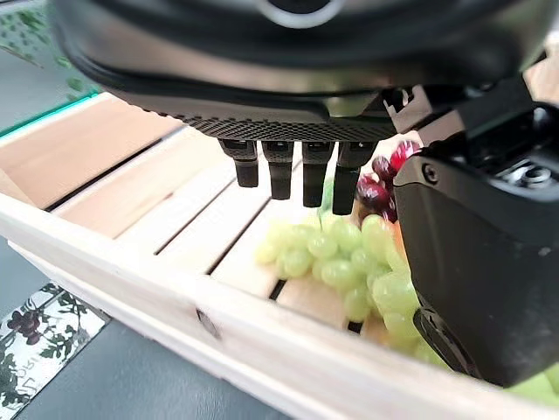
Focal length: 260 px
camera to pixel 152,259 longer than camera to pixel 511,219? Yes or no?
Yes.
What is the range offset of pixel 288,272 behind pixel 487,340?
Looks like 5.9 inches.
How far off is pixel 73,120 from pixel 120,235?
It's about 4.9 inches.
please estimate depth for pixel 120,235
Close to 11.9 inches.
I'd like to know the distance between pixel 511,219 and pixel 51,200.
approx 13.6 inches
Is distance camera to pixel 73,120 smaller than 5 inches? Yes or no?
No.
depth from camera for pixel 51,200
It's about 10.1 inches away.
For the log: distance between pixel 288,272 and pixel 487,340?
Around 6.3 inches.
